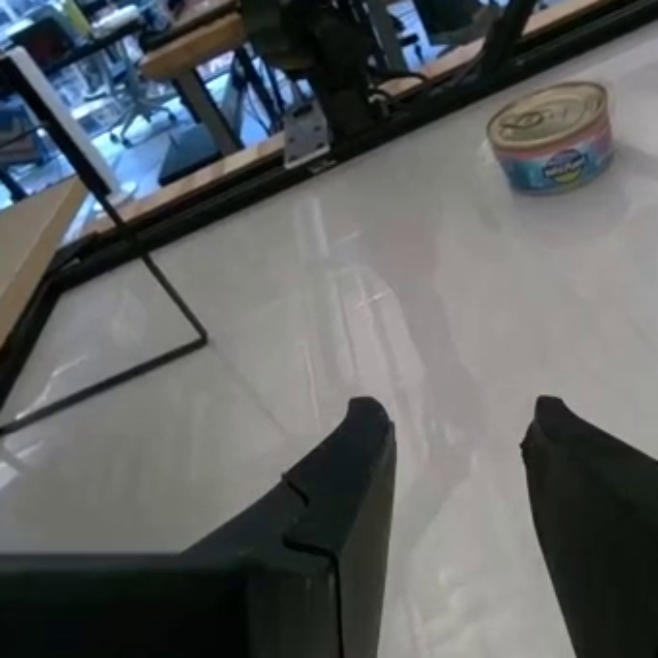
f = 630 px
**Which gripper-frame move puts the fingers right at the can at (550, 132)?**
The end effector reaches the can at (550, 132) with its fingertips after moving 9.0 centimetres to the right, 3.3 centimetres up and 34.2 centimetres forward.

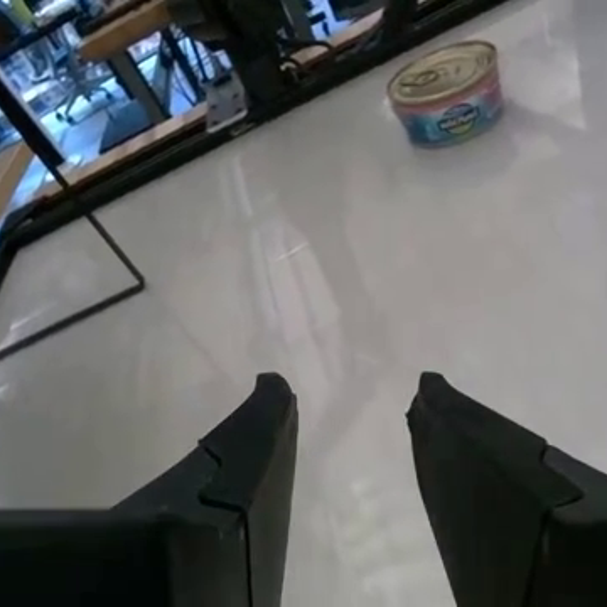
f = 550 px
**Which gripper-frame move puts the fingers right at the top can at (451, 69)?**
The end effector reaches the top can at (451, 69) with its fingertips after moving 10.4 centimetres to the right, 8.6 centimetres up and 35.8 centimetres forward.

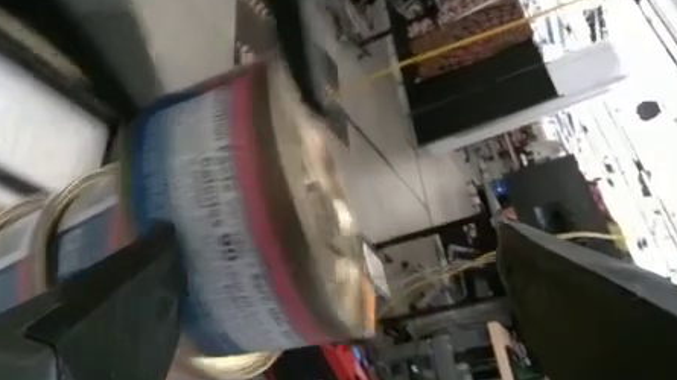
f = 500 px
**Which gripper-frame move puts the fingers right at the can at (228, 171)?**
The end effector reaches the can at (228, 171) with its fingertips after moving 2.9 centimetres to the left, 1.4 centimetres up and 0.8 centimetres forward.

